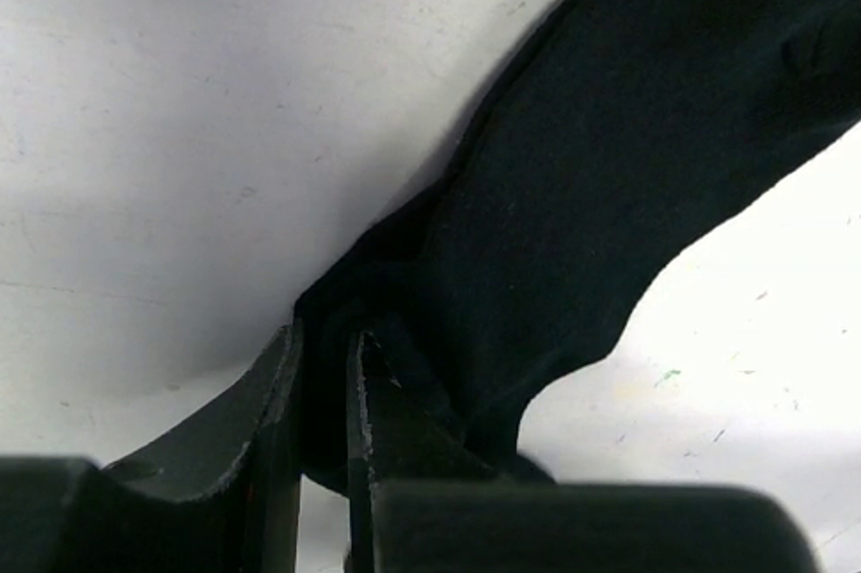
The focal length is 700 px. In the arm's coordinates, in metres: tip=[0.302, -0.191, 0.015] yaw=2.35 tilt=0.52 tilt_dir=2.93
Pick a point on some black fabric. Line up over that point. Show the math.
Black fabric: pixel (757, 22)
Spot straight below the gripper: (324, 335)
Gap right in the image ≈ 0.095 m
Gap up in the image ≈ 0.059 m
Image right, in the arm's axes = (cos(yaw), sin(yaw)) = (cos(2.35), sin(2.35)) = (-0.703, 0.711)
Image up, in the arm's axes = (-sin(yaw), cos(yaw)) = (-0.711, -0.703)
Move = gap right · image right + gap up · image up = 0.095 · (-0.703, 0.711) + 0.059 · (-0.711, -0.703) = (-0.109, 0.026) m
Target = tip + move = (0.302, -0.191) + (-0.109, 0.026) = (0.193, -0.165) m
Length of the move = √((-0.109)² + 0.026²) = 0.112 m
Already lined up (within 0.02 m)? 0.112 ≥ 0.02, so no
